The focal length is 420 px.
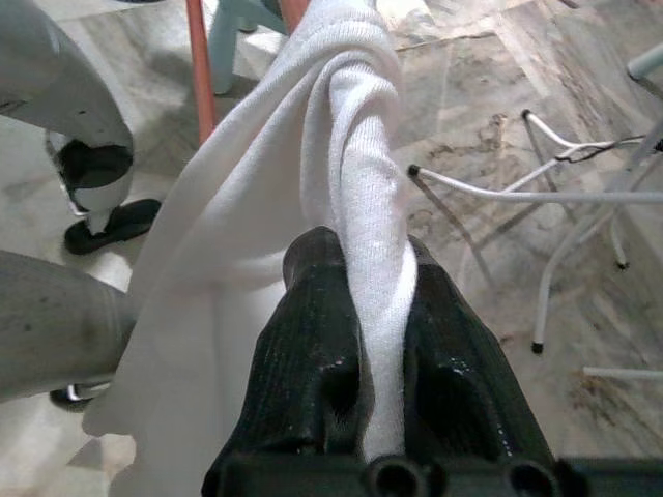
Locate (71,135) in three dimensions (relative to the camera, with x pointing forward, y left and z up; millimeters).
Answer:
(457, 281, 120)

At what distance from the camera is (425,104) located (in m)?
1.240

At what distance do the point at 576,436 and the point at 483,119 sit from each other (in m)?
0.924

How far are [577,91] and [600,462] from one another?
1.800m

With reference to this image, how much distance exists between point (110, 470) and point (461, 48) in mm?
1478

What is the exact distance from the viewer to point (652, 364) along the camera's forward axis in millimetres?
1233

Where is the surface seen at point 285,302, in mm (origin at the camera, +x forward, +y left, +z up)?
(66, 7, -9)

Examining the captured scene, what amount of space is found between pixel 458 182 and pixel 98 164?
837 millimetres

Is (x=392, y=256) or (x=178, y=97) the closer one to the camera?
(x=392, y=256)

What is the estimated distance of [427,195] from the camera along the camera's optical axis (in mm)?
1135

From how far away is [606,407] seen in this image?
44.33 inches

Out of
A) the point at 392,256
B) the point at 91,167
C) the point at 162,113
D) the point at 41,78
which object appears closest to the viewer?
the point at 392,256

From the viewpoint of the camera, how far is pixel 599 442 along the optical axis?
42.69 inches

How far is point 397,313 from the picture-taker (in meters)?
0.064

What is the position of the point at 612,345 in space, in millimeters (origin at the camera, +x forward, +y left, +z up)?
(1204, -814, -288)

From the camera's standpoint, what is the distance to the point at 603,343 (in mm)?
1196

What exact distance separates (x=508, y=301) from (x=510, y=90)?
732mm

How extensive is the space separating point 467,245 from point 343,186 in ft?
3.672

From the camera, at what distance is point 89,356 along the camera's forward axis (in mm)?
330

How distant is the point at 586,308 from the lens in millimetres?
1216

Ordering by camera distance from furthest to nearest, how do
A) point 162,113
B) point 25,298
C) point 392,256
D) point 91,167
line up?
point 162,113
point 91,167
point 25,298
point 392,256

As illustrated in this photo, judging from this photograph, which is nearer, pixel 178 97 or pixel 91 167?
pixel 91 167

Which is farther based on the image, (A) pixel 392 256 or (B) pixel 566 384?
(B) pixel 566 384
